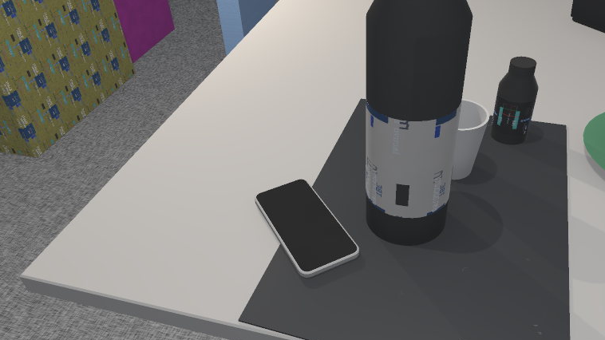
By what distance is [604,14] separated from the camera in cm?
89.1

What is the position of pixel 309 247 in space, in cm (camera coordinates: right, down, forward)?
(0.7, 8.1, 54.3)

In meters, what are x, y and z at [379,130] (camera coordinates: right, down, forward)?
(0.070, -0.036, 0.476)

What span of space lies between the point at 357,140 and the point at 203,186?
21.2cm

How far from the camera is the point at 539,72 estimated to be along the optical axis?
0.817 m

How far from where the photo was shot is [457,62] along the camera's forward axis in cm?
42.7

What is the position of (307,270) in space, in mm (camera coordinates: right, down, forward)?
(5, 100, 519)

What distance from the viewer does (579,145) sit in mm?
662

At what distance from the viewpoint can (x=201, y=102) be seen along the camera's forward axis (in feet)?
2.682

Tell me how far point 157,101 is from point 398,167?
222.1 cm

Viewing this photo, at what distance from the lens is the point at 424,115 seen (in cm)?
44.7

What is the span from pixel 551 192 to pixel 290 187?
0.994ft

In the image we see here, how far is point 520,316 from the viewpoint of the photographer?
46.7 centimetres

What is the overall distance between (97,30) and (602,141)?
233.9 cm

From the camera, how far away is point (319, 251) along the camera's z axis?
539 millimetres

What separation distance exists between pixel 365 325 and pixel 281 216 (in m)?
0.163

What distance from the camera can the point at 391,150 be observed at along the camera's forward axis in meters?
0.478

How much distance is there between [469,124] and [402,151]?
0.627ft
